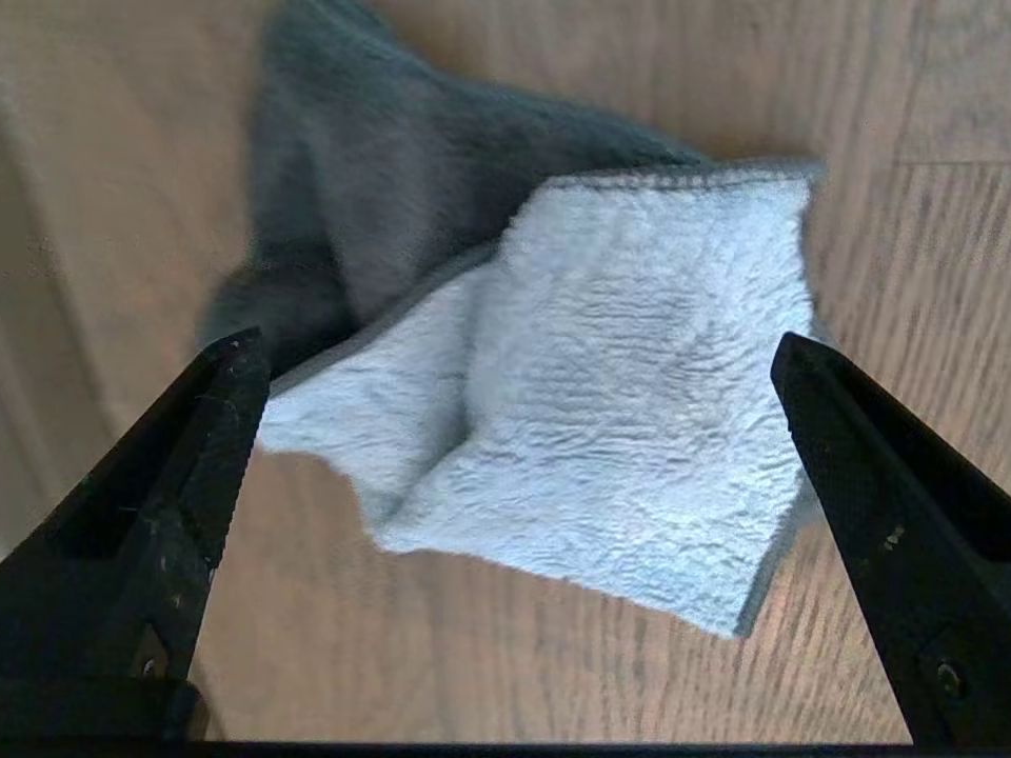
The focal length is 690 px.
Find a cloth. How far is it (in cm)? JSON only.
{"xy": [522, 382], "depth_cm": 16.8}
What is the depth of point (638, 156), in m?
0.16
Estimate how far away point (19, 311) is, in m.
0.22
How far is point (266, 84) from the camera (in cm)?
17.0
